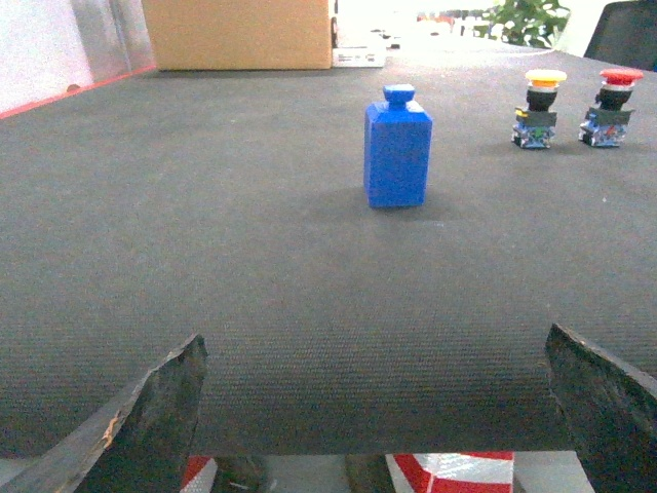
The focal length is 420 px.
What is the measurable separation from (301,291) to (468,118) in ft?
1.478

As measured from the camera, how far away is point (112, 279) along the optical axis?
0.849 ft

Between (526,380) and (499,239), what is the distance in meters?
0.120

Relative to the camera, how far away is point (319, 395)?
20.0 cm

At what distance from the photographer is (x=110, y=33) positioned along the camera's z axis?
1.023 meters

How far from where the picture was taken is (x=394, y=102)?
308 millimetres

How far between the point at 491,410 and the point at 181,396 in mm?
160

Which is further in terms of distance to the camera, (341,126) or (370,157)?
(341,126)

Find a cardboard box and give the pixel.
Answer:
[238,33]

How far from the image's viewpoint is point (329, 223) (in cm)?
31.7

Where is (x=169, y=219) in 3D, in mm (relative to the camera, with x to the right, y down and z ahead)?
(-134, -30, 328)

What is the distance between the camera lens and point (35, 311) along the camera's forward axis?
235 millimetres

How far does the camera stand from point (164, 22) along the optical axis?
3.283 ft

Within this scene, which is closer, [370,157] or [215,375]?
[215,375]

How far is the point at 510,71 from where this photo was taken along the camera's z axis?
39.66 inches

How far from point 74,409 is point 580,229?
1.094 feet

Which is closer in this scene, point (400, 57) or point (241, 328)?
point (241, 328)

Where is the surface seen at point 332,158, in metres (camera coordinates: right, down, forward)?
(-0.007, -0.106, 0.446)
